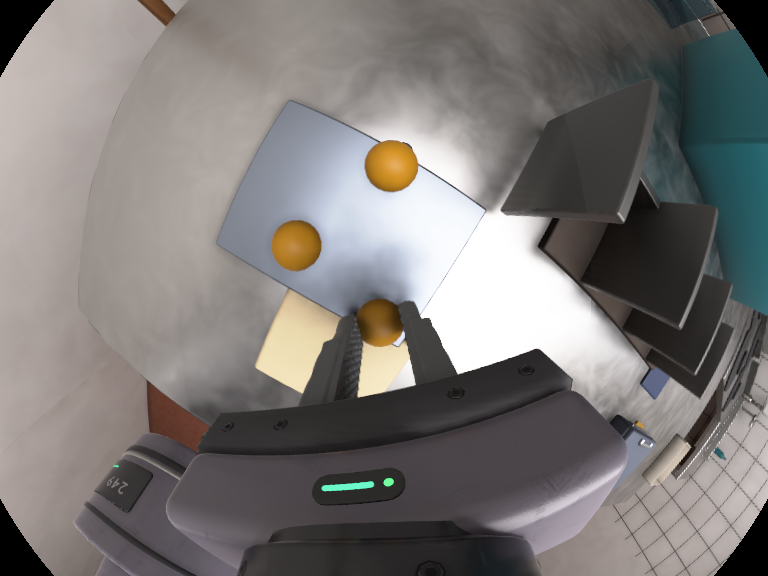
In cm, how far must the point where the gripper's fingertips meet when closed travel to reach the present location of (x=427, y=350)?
7.8

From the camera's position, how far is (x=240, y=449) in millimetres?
56

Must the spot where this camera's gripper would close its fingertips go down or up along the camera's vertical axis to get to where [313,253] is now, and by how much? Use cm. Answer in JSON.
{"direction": "up", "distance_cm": 4.8}

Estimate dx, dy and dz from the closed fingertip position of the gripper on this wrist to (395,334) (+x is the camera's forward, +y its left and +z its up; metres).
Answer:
(-0.002, -0.011, -0.007)

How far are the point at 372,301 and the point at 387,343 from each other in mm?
32

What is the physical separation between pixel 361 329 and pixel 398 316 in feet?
0.090

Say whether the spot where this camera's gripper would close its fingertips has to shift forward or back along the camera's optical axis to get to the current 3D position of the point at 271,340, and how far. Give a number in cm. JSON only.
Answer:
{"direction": "forward", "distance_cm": 3.1}

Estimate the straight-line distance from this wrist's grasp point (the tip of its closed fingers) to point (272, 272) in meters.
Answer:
0.089

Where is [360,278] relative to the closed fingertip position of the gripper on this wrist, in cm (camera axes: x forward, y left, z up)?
(0.4, 1.4, 3.2)

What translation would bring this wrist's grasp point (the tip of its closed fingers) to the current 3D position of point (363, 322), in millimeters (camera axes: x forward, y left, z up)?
(-4, 12, 1)

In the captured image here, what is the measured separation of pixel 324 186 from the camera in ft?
0.558

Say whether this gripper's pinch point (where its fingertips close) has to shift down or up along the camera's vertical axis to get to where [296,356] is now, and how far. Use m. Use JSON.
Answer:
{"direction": "down", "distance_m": 0.035}

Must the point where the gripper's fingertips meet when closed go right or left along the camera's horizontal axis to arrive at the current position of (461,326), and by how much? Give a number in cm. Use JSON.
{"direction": "right", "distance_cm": 7.1}

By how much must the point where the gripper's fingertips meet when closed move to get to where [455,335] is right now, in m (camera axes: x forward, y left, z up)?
(0.042, -0.066, -0.017)

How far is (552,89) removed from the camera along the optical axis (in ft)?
0.541

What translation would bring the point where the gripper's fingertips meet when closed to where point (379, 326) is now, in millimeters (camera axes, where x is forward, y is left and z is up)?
(-9, 0, 0)

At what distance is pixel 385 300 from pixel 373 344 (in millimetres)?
33

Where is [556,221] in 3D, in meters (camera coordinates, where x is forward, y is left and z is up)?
(0.190, -0.150, 0.058)

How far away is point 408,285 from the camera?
0.190 m

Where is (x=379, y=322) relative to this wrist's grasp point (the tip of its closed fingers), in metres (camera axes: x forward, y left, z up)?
(-0.008, 0.001, 0.002)
